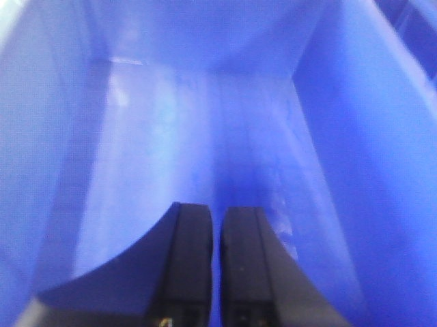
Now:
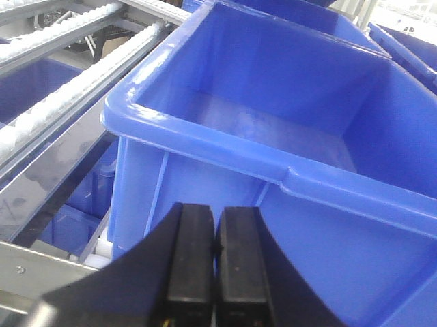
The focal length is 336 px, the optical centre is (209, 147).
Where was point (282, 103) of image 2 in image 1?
[208, 54]
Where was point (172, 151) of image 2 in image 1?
out of view
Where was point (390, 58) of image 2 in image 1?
out of view
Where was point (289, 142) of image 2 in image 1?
[223, 113]
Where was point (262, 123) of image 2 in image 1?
[187, 91]
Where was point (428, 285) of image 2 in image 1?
out of view
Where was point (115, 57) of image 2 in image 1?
out of view
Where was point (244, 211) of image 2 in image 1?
on the gripper
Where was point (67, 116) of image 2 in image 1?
out of view
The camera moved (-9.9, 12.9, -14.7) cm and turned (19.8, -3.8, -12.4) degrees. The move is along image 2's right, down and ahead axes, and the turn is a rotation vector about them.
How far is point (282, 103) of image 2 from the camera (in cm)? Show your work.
Match in image 1: (208, 54)
Lens distortion: small
Corrected for the turn = (208, 54) rotated by (-19.8, 3.8, 12.4) degrees = (237, 176)
Disparity in y = 176 - 103 = 73 px
Pixels from centre = 176 - 147 = 29 px
Depth = (focal length × move down - pixels from centre × move ahead) / disparity = (336 × 12.9 - 29 × (-14.7)) / 73 = (4334.4 - (-426.3)) / 73 = 4760.7 / 73 = 65.2 cm
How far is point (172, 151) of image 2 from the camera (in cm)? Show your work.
Match in image 1: out of view, so can't triangulate
Estimated depth ≈ 20.1 cm
